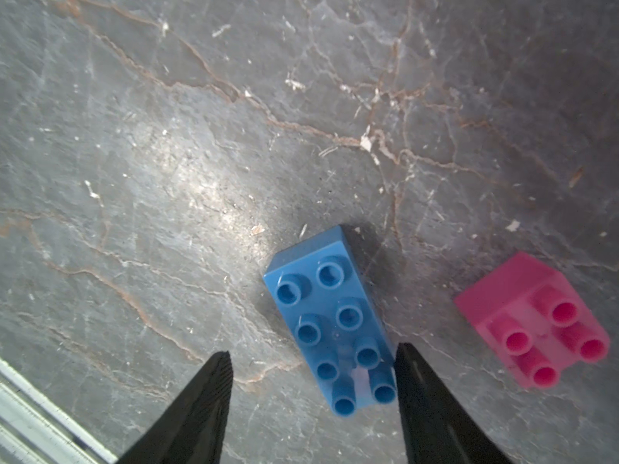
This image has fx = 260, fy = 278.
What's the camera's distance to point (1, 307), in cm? 13.4 cm
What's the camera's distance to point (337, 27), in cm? 8.8 cm
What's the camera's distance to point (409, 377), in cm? 9.0 cm
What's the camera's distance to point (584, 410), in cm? 12.0 cm
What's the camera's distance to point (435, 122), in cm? 9.4 cm
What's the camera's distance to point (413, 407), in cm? 8.7 cm
